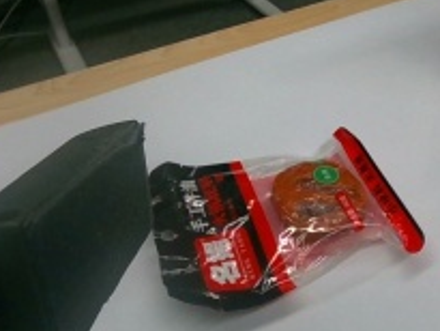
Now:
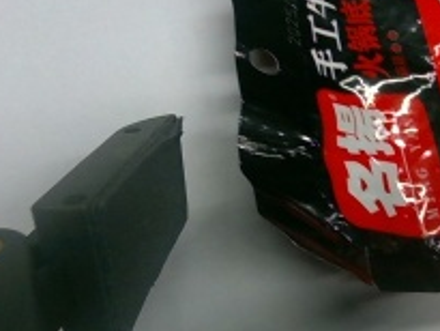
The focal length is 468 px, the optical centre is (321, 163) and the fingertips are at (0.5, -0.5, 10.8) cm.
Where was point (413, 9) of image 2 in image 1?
[236, 185]
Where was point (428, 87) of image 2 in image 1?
[246, 221]
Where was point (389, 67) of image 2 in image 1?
[228, 217]
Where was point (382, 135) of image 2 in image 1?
[227, 250]
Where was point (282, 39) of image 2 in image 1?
[175, 222]
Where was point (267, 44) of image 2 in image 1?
[168, 227]
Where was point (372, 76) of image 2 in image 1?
[220, 224]
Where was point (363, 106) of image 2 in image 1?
[218, 239]
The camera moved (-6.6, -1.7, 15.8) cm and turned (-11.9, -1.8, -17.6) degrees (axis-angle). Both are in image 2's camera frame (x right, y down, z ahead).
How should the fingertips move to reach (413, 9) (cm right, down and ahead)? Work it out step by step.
In image 1: (236, 185)
Lens distortion: small
Corrected for the turn = (236, 185) rotated by (11.9, 1.8, 17.6) degrees = (262, 64)
Shift in x = 262 - 413 = -151 px
Pixels from centre = 262 - 321 = -59 px
Depth = (focal length * move right - pixels from centre * move ahead) / shift = (468 * (-6.6) - (-59) * 15.8) / (-151) = (-3088.8 - (-932.2)) / (-151) = -2156.6 / (-151) = 14.3 cm
Right of the camera = (x - centre x) * depth / focal length = (413 - 321) * 14.3 / 468 = 2.8 cm
Down from the camera = (y - centre y) * depth / focal length = (9 - 163) * 14.3 / 468 = -4.7 cm
From the fingertips = (right, down, depth) - fingertips = (2.8, -4.7, 14.3) - (0.5, -0.5, 10.8) = (2.3, -4.2, 3.5) cm
Between the fingers? no
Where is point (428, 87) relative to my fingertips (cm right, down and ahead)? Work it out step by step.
In image 1: (246, 221)
Lens distortion: small
Corrected for the turn = (246, 221) rotated by (11.9, 1.8, 17.6) degrees = (262, 102)
Shift in x = 262 - 428 = -166 px
Pixels from centre = 262 - 321 = -59 px
Depth = (focal length * move right - pixels from centre * move ahead) / shift = (468 * (-6.6) - (-59) * 15.8) / (-166) = (-3088.8 - (-932.2)) / (-166) = -2156.6 / (-166) = 13.0 cm
Right of the camera = (x - centre x) * depth / focal length = (428 - 321) * 13.0 / 468 = 3.0 cm
Down from the camera = (y - centre y) * depth / focal length = (87 - 163) * 13.0 / 468 = -2.1 cm
From the fingertips = (right, down, depth) - fingertips = (3.0, -2.1, 13.0) - (0.5, -0.5, 10.8) = (2.5, -1.6, 2.2) cm
Between the fingers? no
